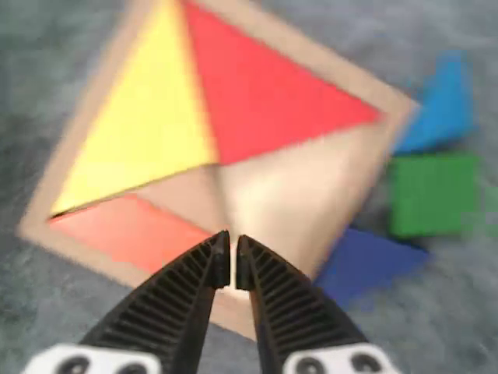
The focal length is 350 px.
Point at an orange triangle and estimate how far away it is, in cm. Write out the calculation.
Pixel: (125, 229)
Edge pixels: (115, 260), (144, 200)
Size in pixels = √((144 - 115)² + (260 - 200)²) = 67 px
Physical size ≈ 2.9 cm
Depth = focal length × physical size / size in pixels = 350 × 2.9 / 67 = 15.1 cm
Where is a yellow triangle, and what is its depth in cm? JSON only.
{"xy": [141, 132], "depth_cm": 14.1}
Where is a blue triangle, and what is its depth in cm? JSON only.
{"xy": [447, 105], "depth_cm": 15.0}
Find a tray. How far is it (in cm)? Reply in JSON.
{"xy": [288, 188], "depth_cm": 15.6}
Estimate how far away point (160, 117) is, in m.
0.141
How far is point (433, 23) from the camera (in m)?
0.151
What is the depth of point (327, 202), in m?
0.156
